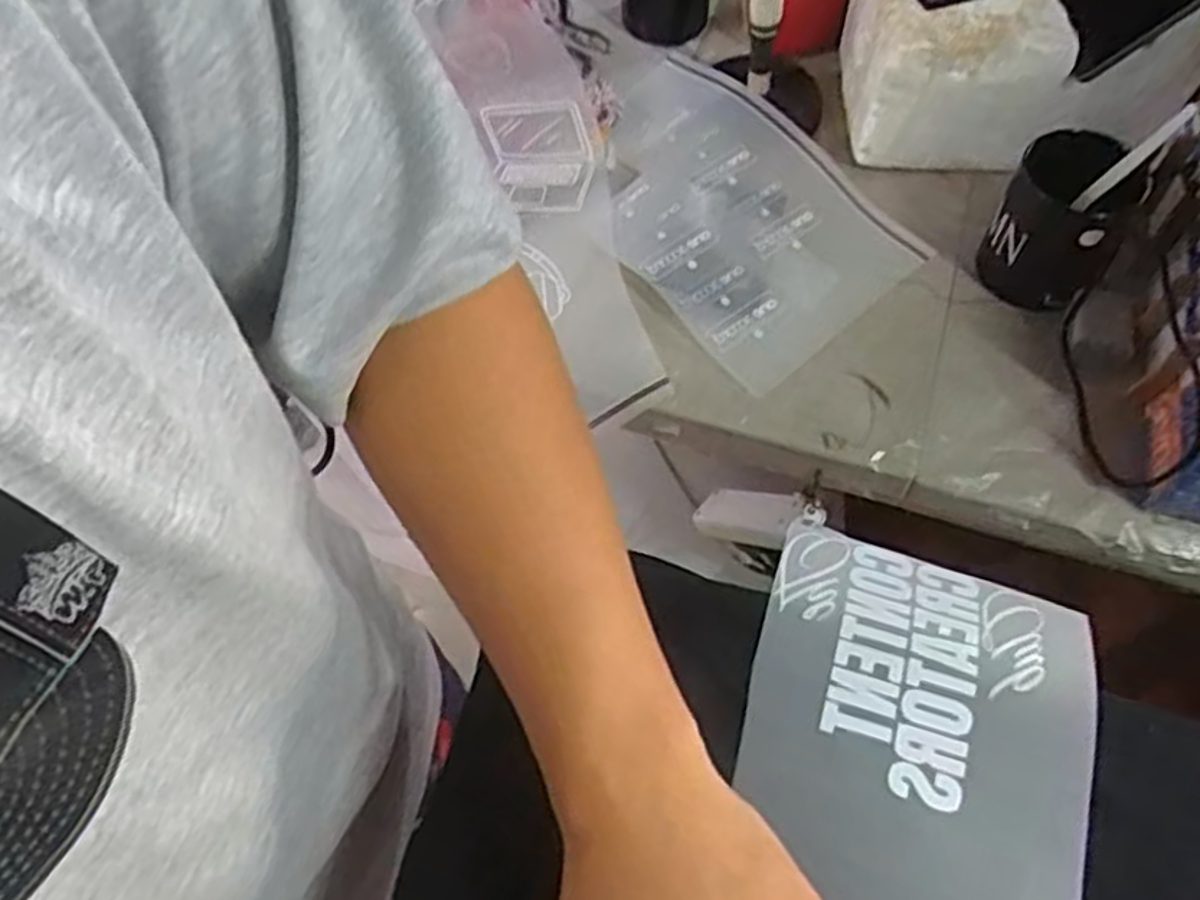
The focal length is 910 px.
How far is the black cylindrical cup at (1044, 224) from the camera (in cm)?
62.8
